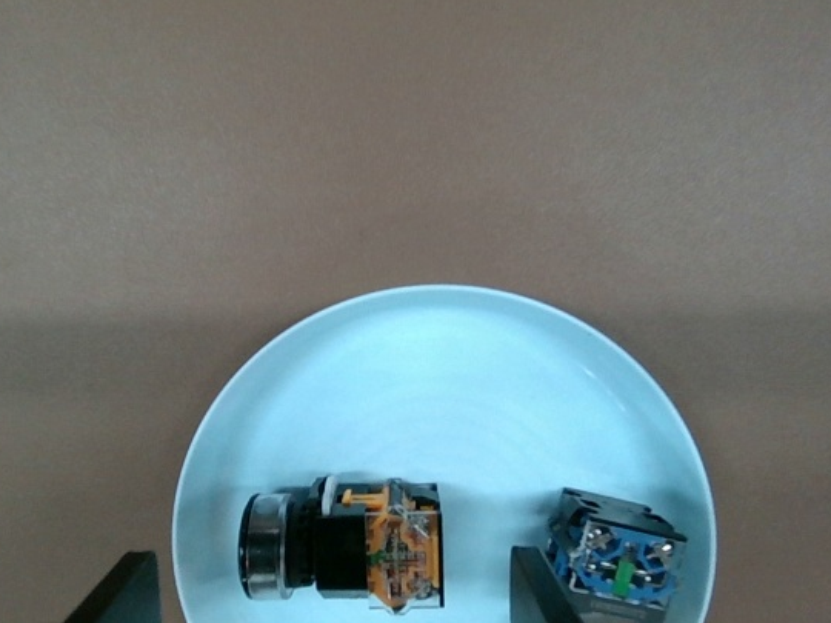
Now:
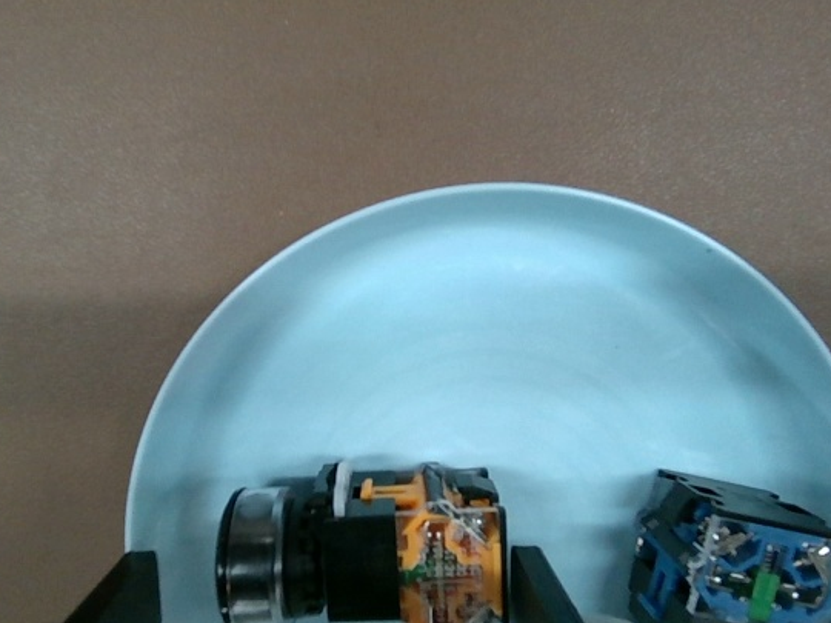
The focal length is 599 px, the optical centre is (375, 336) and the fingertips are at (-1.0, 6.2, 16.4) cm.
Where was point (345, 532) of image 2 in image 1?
[330, 526]
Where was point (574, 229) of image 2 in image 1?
[502, 316]
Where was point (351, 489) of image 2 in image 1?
[336, 496]
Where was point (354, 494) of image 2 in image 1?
[338, 500]
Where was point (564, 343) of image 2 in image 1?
[494, 394]
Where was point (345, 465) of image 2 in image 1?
[332, 478]
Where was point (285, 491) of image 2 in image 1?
[288, 496]
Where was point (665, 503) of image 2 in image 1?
[563, 512]
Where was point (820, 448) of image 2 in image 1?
[675, 473]
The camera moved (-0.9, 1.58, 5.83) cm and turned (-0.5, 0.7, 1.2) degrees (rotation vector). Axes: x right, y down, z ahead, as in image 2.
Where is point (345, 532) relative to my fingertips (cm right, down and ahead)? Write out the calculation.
In image 1: (330, 526)
Lens distortion: small
With the camera's turn undone = (330, 526) rotated by (0.5, -0.7, -1.2) degrees = (327, 521)
Parallax in x = 327 - 345 = -18 px
Pixels from centre = 327 - 375 = -48 px
Depth = (focal length × move right - pixels from centre × move ahead) / parallax = (599 × (-0.9) - (-48) × 5.83) / (-18) = (-539.1 - (-279.84)) / (-18) = -259.26 / (-18) = 14.4 cm
Right of the camera = (x - centre x) × depth / focal length = (345 - 375) × 14.4 / 599 = -0.7 cm
Down from the camera = (y - centre y) × depth / focal length = (532 - 336) × 14.4 / 599 = 4.7 cm
Offset = (right, down, depth) - fingertips = (-0.7, 4.7, 14.4) - (-1.0, 6.2, 16.4) = (0.3, -1.5, -2.0) cm
If I closed now, would that point be between the fingertips? maybe
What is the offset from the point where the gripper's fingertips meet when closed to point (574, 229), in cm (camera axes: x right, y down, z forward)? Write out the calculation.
In image 1: (502, 316)
Lens distortion: small
With the camera's turn undone = (502, 316) rotated by (0.5, -0.7, -1.2) degrees = (494, 308)
Parallax in x = 494 - 574 = -80 px
Pixels from centre = 494 - 375 = 119 px
Depth = (focal length × move right - pixels from centre × move ahead) / parallax = (599 × (-0.9) - 119 × 5.83) / (-80) = (-539.1 - 693.77) / (-80) = -1232.87 / (-80) = 15.4 cm
Right of the camera = (x - centre x) × depth / focal length = (574 - 375) × 15.4 / 599 = 5.1 cm
Down from the camera = (y - centre y) × depth / focal length = (229 - 336) × 15.4 / 599 = -2.8 cm
Offset = (right, down, depth) - fingertips = (5.1, -2.8, 15.4) - (-1.0, 6.2, 16.4) = (6.1, -9.0, -1.0) cm
If I closed now, would that point be between the fingertips? no
